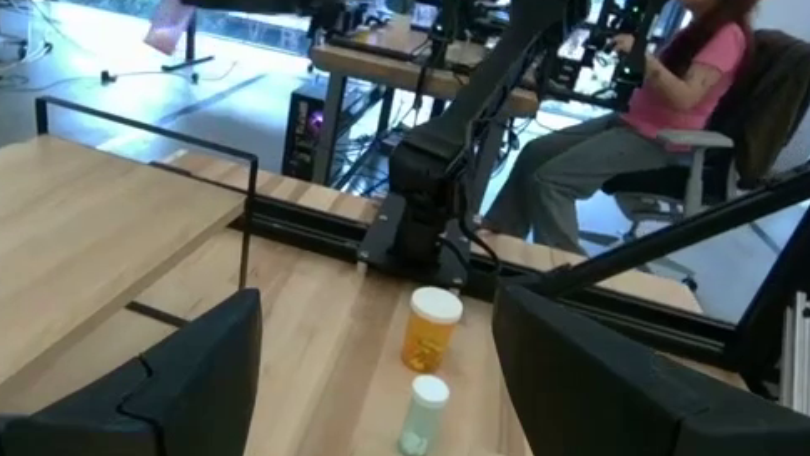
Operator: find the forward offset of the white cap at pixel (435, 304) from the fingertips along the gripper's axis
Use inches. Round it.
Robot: 13
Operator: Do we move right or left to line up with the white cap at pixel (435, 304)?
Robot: right
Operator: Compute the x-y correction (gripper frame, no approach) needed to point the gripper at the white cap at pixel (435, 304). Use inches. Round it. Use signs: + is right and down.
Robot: (3, 7)
